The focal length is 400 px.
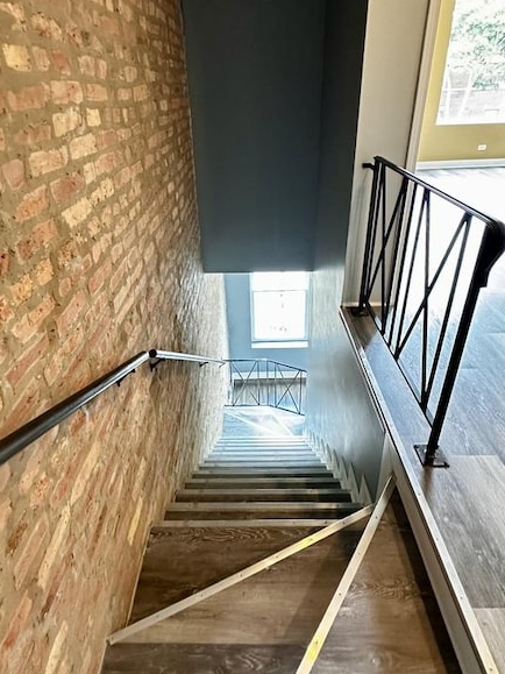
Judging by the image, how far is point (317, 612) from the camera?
4.98ft

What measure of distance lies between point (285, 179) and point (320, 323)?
1366mm

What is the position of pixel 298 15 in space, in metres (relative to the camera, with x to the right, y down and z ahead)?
(0.35, -2.42, 2.72)

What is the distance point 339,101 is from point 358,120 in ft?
2.03

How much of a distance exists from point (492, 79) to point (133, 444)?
699 centimetres

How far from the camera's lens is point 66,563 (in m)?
1.16

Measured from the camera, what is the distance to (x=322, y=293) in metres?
3.57

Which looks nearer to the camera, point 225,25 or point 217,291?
point 225,25

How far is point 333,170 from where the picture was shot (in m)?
2.80

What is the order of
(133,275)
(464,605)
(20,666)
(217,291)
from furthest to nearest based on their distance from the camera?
(217,291), (133,275), (464,605), (20,666)

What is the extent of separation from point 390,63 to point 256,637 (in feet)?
7.90

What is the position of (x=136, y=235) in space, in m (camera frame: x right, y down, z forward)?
(-0.52, -0.47, 1.76)

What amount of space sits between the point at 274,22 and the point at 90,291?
2776 millimetres

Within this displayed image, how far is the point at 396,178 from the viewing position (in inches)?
83.2

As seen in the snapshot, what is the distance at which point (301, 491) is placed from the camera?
2.67 m

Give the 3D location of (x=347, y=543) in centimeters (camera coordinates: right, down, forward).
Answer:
(37, 79, 174)

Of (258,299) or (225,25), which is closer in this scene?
(225,25)

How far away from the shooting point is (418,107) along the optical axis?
193cm

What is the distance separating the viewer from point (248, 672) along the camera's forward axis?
4.49 ft

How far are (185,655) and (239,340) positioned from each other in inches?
240

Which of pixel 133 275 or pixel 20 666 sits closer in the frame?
pixel 20 666

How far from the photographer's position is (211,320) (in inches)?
189

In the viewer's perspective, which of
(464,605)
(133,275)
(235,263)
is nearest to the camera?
(464,605)
